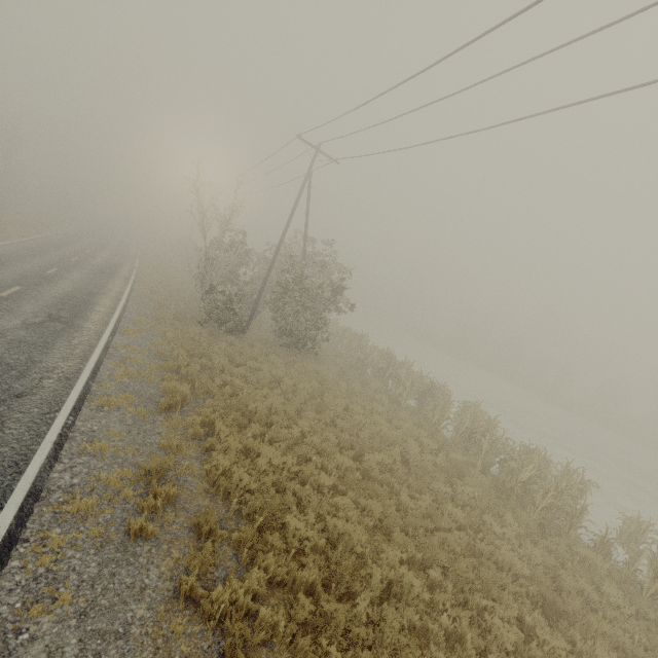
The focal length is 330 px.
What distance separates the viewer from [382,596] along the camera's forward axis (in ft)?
19.8

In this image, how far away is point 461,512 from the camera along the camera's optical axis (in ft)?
29.0

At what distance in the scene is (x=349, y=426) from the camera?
1202 centimetres

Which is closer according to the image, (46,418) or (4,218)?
(46,418)

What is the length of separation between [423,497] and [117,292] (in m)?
18.9

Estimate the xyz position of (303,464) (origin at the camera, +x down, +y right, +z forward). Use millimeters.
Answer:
(3653, -681, 8891)

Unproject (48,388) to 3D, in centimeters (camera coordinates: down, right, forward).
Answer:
(145, -687, 807)

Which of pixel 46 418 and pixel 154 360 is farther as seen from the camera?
pixel 154 360

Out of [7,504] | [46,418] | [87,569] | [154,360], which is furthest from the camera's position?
[154,360]

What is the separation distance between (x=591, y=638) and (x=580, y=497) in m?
5.47

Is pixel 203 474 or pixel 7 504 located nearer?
pixel 7 504

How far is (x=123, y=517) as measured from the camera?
5641 mm

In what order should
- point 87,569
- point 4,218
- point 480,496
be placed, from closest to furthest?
point 87,569 → point 480,496 → point 4,218

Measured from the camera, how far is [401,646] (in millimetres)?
4910

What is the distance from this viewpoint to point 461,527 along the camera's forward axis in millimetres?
8758

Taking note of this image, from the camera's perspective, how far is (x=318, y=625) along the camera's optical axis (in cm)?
519

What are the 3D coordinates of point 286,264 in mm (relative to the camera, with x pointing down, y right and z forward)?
(-5197, -3451, 26609)

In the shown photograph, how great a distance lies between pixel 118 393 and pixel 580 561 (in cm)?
1342
